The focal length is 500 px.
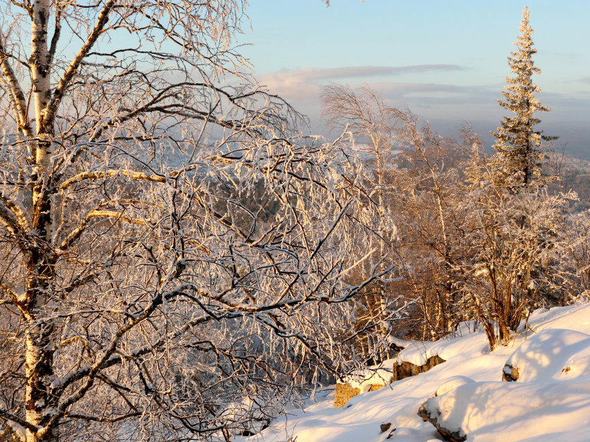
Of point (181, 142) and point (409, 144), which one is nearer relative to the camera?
point (181, 142)

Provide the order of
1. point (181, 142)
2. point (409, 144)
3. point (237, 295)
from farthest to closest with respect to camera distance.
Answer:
point (409, 144) → point (237, 295) → point (181, 142)

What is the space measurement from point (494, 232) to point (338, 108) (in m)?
6.79

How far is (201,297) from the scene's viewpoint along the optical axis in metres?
3.55

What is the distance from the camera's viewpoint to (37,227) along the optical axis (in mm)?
4600

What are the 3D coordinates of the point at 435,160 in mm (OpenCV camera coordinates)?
(5453, -2334, 19369)

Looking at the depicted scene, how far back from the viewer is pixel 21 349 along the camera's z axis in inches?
191

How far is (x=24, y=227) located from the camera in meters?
4.45

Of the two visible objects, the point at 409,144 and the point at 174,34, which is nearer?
the point at 174,34

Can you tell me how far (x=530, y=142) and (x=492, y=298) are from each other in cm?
1321

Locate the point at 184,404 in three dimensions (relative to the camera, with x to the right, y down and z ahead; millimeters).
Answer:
(-832, 1385, 3747)

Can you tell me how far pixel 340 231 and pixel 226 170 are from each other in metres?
1.03

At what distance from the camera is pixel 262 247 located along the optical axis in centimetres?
336

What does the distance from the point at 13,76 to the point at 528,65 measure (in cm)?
2197

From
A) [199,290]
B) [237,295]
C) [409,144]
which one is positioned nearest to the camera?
[199,290]

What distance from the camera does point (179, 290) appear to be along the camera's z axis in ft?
10.3

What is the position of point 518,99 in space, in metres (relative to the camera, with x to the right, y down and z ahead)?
(9.76, -5.28, 21.76)

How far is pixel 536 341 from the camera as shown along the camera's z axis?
7358mm

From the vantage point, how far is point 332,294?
3.55 metres

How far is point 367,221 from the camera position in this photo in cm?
403

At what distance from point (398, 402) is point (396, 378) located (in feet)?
10.8

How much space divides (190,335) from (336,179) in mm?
1609

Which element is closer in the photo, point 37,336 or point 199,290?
point 199,290
